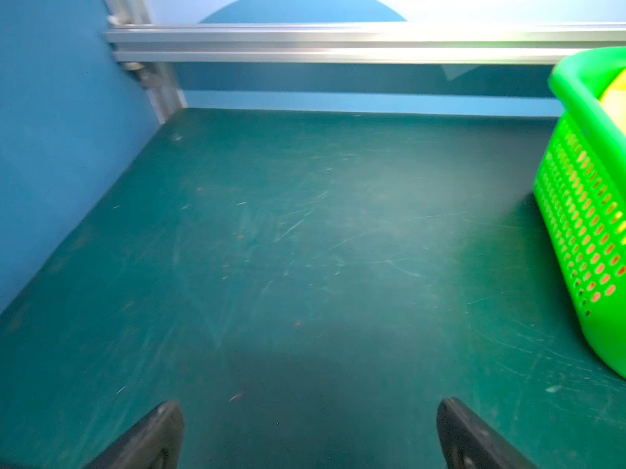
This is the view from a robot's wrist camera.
Between point <144, 269> and point <570, 401>, the object deeper in the scene is point <144, 269>.
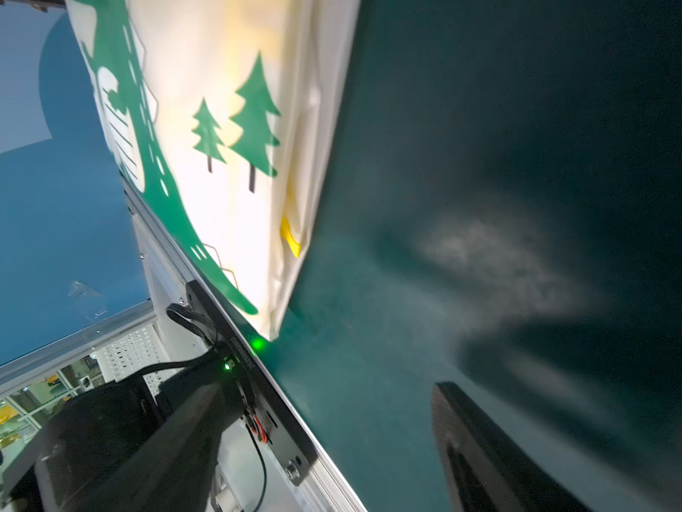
Between point <161, 175> and point <494, 455>, the object deeper in the scene is point <161, 175>.
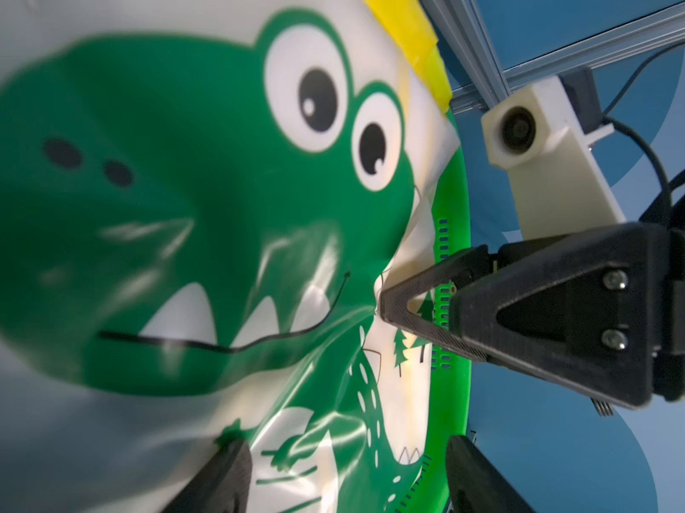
Between point <605, 389> and point <369, 341>, the object deeper in the scene is point <369, 341>.
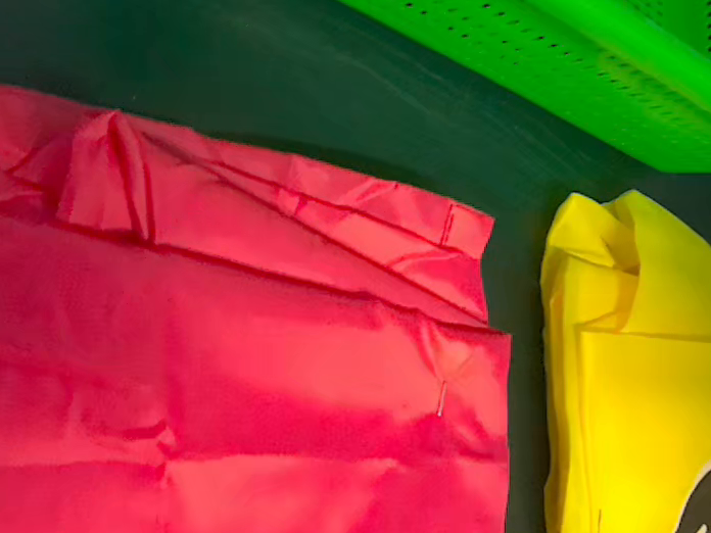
Between point <633, 510> and point <142, 39>, the object deeper in the scene is point <633, 510>.
